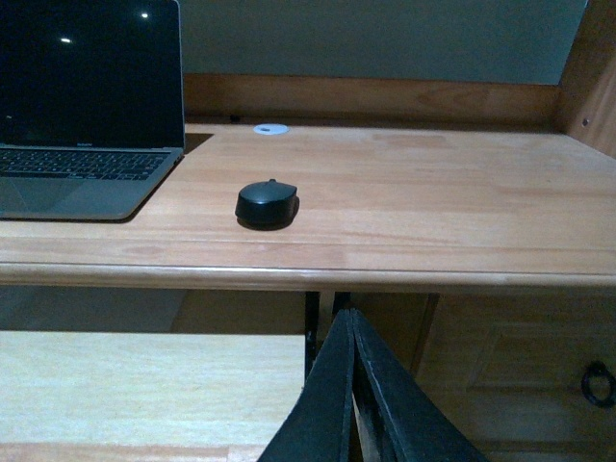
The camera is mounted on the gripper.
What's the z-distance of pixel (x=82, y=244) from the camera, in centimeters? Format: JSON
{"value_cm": 35.5}
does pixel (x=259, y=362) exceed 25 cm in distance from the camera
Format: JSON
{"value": true}
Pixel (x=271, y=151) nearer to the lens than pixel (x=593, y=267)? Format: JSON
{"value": false}
